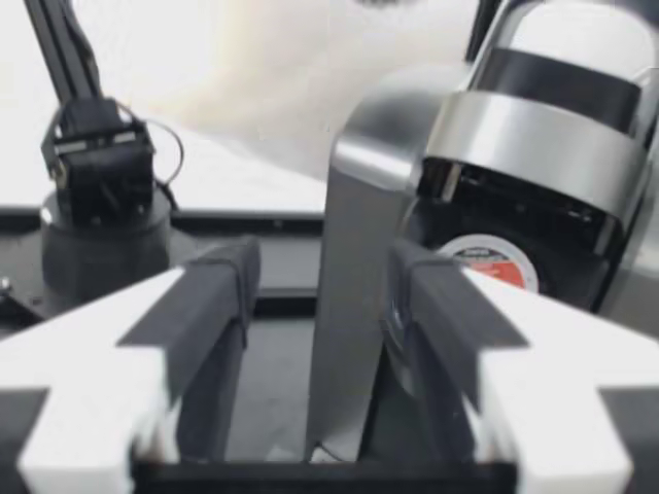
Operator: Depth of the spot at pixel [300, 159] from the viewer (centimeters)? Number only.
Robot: 100.8
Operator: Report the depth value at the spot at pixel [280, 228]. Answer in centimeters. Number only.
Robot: 86.3
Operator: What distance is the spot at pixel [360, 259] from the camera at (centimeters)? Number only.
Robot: 41.3
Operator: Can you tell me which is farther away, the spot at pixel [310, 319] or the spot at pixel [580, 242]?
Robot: spot at pixel [310, 319]
